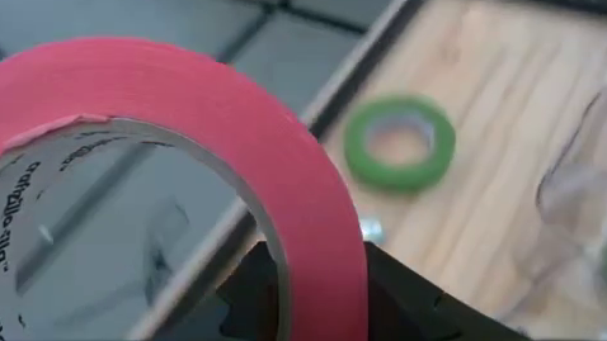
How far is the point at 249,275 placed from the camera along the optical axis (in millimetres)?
82

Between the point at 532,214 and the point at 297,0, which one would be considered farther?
the point at 297,0

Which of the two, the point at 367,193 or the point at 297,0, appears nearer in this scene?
the point at 367,193

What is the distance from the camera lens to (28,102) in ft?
0.30

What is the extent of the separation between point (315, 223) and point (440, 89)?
0.48m

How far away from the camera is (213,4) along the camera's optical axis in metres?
2.19

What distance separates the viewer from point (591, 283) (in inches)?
14.97

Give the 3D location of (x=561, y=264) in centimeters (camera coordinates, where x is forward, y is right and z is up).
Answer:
(39.3, 24.2, -8.9)

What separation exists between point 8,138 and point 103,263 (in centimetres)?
147.8

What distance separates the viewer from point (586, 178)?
1.436 feet

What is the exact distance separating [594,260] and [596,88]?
0.22 m

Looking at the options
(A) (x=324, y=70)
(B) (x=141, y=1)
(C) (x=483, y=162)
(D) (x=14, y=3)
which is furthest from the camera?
(D) (x=14, y=3)

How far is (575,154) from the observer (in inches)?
17.87

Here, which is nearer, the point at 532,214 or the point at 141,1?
the point at 532,214

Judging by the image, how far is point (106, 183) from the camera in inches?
61.86

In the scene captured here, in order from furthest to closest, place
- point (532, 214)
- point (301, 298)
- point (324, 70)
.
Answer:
point (324, 70)
point (532, 214)
point (301, 298)

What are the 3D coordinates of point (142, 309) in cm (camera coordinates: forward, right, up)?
(127.0, -51.7, -44.9)

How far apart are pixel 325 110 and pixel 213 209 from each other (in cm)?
100.5

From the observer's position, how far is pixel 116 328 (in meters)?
1.25

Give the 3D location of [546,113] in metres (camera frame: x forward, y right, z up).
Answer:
(0.488, 0.277, 0.065)

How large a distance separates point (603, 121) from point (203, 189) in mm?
1242

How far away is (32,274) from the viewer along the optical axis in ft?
4.58

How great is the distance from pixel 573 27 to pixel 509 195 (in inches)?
10.76
